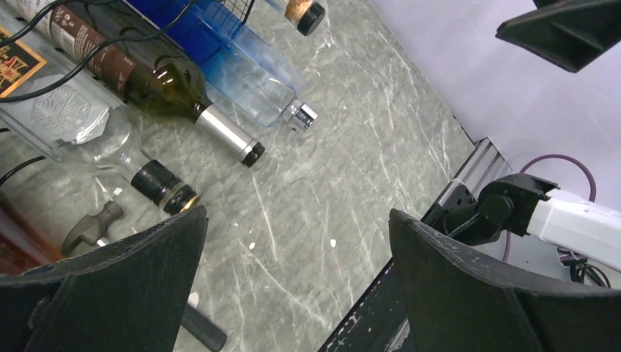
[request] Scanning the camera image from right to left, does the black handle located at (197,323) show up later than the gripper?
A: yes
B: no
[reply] A: yes
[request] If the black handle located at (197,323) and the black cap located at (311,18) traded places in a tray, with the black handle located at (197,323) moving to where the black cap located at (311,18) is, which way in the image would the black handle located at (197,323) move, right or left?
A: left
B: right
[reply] B: right
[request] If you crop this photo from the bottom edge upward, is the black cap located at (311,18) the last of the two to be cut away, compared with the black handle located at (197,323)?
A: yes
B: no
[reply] A: yes
